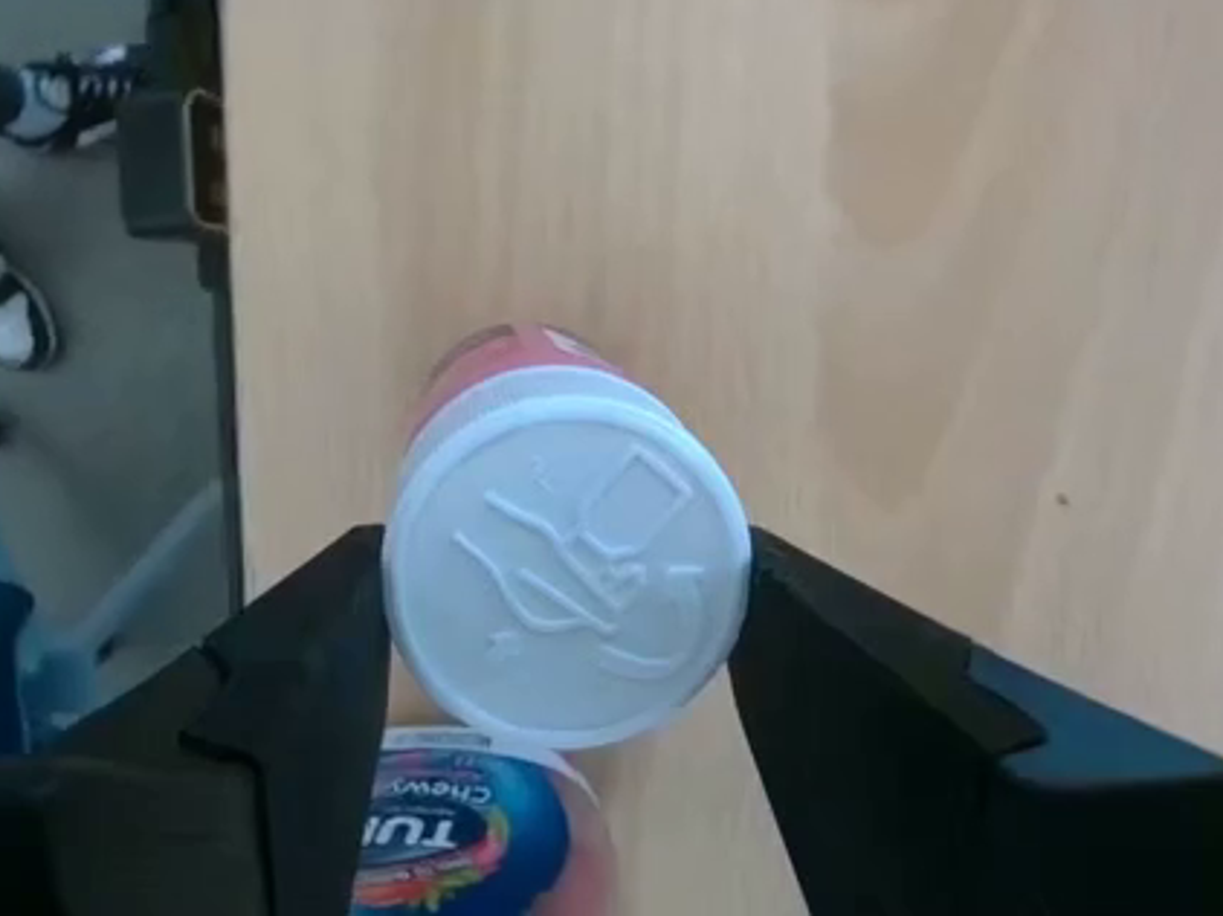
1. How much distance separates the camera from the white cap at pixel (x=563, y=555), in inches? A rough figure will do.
about 4 in
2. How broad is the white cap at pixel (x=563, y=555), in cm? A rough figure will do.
about 4 cm
